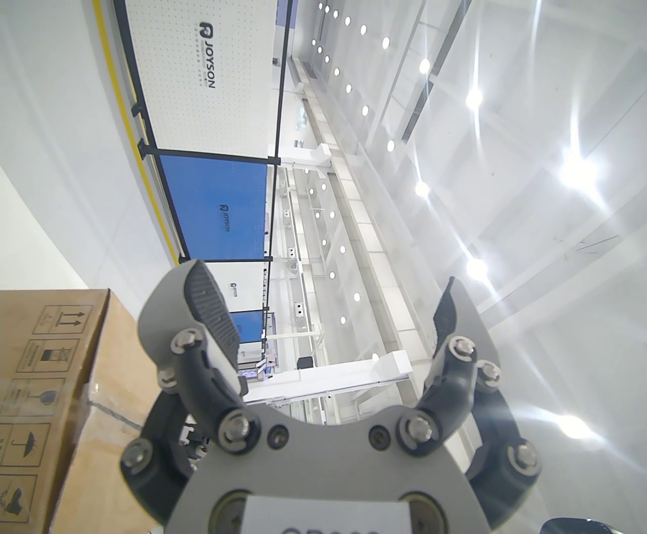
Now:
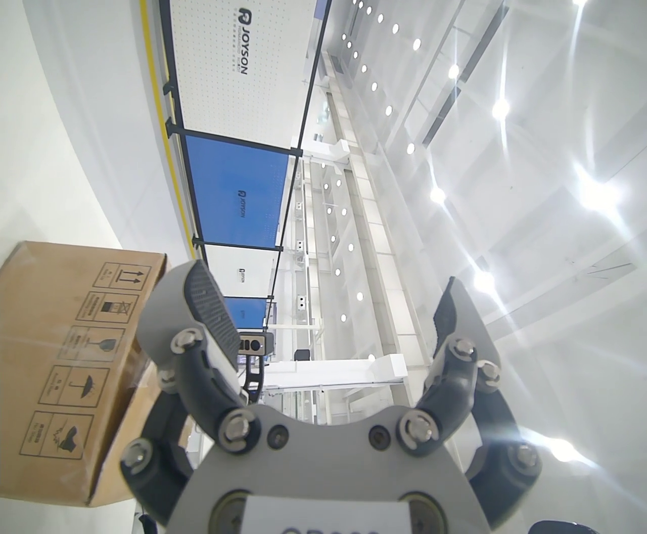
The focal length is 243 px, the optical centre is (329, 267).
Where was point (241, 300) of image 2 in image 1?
[237, 314]
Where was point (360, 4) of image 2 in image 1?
[326, 8]
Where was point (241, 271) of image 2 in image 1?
[233, 285]
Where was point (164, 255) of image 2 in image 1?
[107, 291]
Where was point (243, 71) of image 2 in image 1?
[211, 84]
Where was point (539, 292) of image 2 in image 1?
[531, 274]
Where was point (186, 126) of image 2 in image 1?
[159, 146]
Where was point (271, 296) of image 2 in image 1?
[266, 307]
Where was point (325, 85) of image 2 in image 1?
[300, 92]
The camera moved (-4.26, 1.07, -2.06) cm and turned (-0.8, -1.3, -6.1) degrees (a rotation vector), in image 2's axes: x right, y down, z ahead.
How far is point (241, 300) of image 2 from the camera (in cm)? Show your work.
In image 1: (237, 314)
Lens distortion: small
With the camera's turn undone = (237, 314) rotated by (0.8, 1.3, 6.1) degrees = (239, 300)
Shift in x = 239 - 241 = -2 px, too small to triangulate
Depth by eye ≈ 414.7 cm
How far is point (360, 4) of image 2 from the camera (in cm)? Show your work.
In image 1: (326, 8)
Lens distortion: too large to triangulate
Depth by eye ≈ 786.2 cm
